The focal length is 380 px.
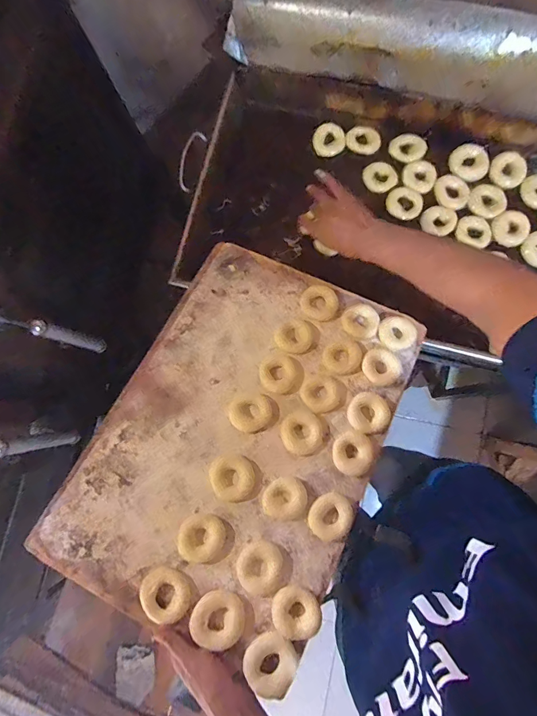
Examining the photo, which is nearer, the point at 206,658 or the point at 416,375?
the point at 206,658

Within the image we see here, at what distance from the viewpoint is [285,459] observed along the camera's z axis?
0.61 meters

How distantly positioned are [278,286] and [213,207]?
25.5cm

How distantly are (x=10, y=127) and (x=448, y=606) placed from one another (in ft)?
2.80

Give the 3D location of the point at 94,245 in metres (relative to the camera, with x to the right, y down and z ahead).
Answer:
(-0.370, -0.239, 0.818)

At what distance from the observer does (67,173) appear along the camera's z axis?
2.353 feet

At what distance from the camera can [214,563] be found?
563 millimetres

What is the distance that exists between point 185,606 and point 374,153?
0.91 metres

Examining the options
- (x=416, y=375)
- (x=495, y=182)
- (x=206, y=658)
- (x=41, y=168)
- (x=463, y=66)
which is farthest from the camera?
(x=416, y=375)

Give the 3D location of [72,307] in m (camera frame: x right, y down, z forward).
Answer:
(-0.403, -0.104, 0.790)

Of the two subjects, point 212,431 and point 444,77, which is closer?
point 212,431

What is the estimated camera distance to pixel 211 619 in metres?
0.53

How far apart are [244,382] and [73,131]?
563 mm

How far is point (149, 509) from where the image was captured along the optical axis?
59.4cm

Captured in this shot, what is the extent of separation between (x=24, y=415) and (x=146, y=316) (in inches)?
14.49

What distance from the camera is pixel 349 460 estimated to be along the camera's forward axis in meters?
0.60

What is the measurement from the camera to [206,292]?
28.16 inches

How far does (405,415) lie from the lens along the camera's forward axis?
1522 mm

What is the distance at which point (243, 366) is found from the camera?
26.06 inches

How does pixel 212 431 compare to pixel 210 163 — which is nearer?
pixel 212 431

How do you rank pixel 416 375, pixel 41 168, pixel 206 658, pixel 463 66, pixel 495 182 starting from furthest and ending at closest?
pixel 416 375, pixel 495 182, pixel 463 66, pixel 41 168, pixel 206 658

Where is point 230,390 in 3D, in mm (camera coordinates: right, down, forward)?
(-63, 55, 648)

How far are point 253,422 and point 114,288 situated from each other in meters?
0.50
